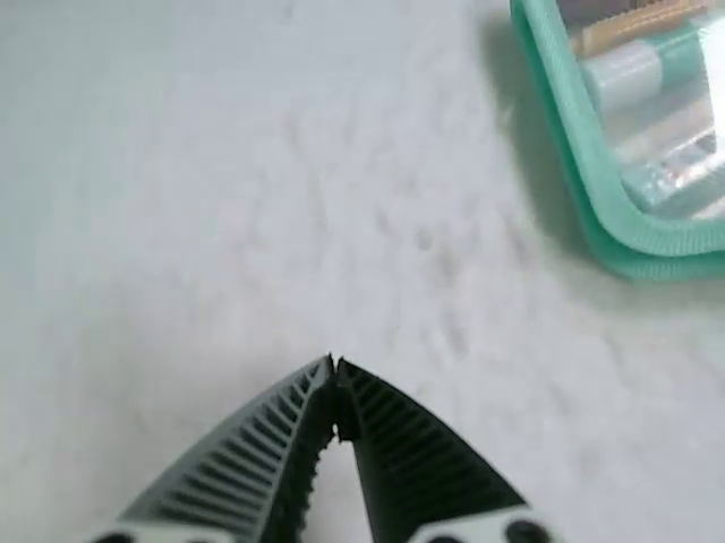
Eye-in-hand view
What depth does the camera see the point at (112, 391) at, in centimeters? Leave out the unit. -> 18.7
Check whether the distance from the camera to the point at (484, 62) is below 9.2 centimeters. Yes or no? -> No
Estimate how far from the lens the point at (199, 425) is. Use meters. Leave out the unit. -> 0.174
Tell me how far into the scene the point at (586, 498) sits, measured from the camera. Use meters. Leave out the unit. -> 0.141
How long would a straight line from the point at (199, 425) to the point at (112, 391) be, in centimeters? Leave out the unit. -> 3.9
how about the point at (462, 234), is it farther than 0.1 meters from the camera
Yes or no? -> Yes
